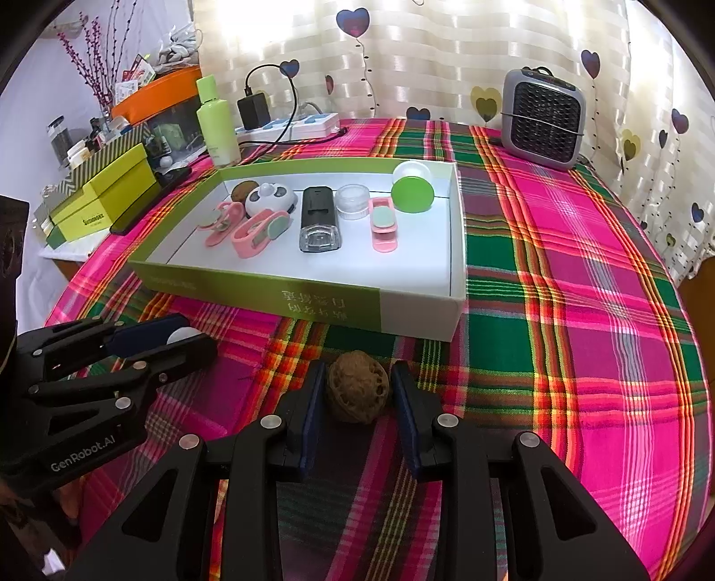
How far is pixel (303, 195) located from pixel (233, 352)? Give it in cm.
I get 13.4 cm.
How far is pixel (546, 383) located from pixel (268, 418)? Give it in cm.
I get 13.0 cm.
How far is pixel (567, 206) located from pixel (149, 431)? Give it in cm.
I get 39.9 cm.
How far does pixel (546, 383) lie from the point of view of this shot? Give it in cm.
The depth is 11.2 cm.
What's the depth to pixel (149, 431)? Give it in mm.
115 mm.
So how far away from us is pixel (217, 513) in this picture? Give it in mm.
It's about 88 mm away.
